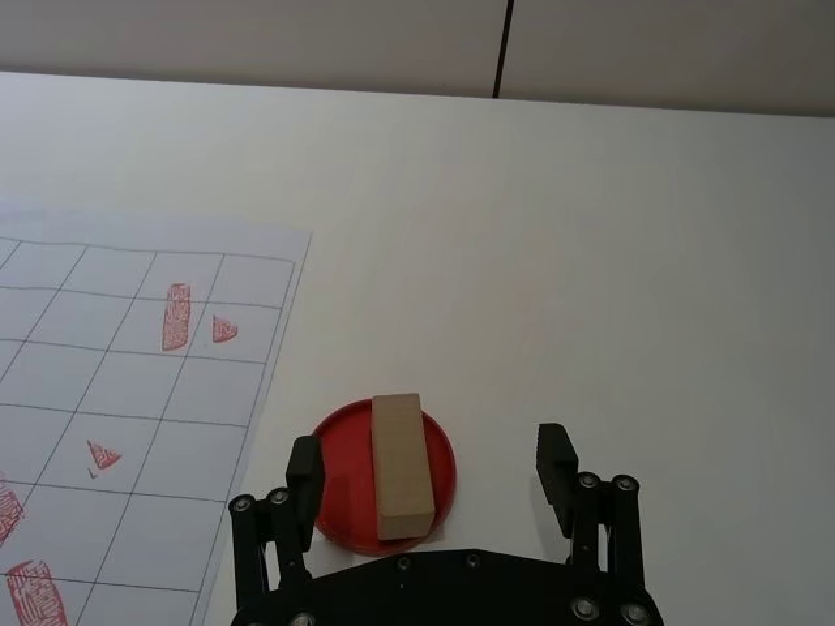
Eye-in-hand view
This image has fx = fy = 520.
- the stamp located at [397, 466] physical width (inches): 0.8
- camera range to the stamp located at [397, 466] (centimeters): 18.8
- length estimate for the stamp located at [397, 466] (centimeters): 5.4
